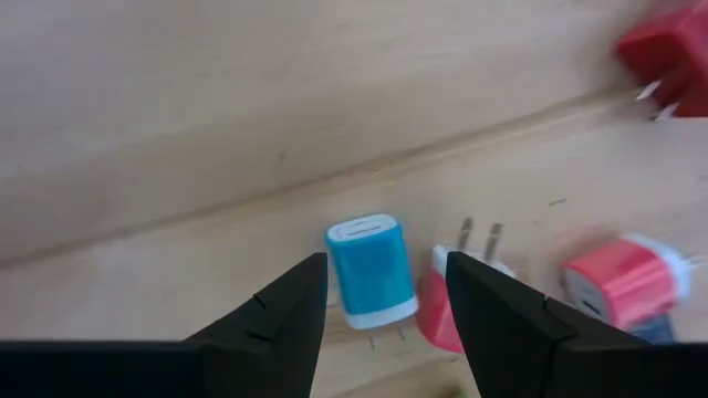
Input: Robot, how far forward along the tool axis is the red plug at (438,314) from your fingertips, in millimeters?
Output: 17
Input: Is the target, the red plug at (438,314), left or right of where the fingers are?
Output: right
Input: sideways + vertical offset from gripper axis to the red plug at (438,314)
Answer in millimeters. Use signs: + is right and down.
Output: [21, 32]
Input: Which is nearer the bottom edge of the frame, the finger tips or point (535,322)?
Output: point (535,322)
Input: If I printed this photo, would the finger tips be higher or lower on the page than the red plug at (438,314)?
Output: higher
